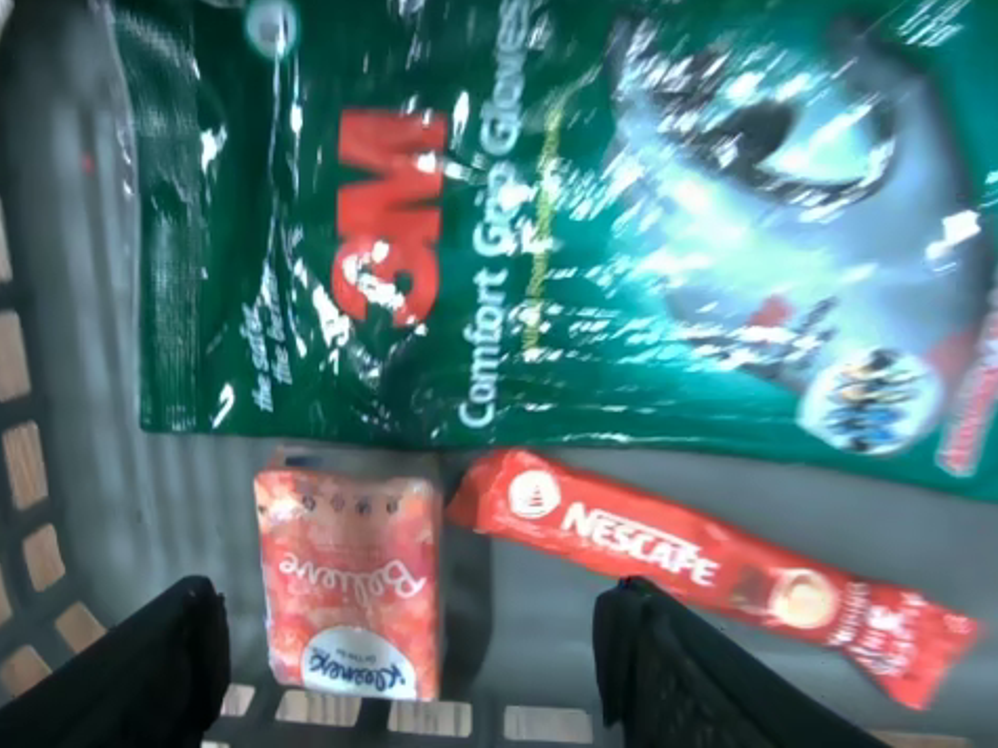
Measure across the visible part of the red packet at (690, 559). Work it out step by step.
Real size: about 15.0 cm
Edge pixels: (472, 471), (951, 665)
Size in pixels = sqrt((951 - 472)^2 + (665 - 471)^2) = 517 px
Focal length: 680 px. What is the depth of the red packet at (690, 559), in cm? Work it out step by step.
Distance = focal length * real size / size in pixels = 680 * 15.0 / 517 = 19.7 cm
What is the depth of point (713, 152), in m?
0.17
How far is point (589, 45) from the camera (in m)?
0.17
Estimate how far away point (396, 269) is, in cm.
19.0
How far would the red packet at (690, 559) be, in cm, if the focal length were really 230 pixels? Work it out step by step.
Distance = focal length * real size / size in pixels = 230 * 15.0 / 517 = 6.7 cm
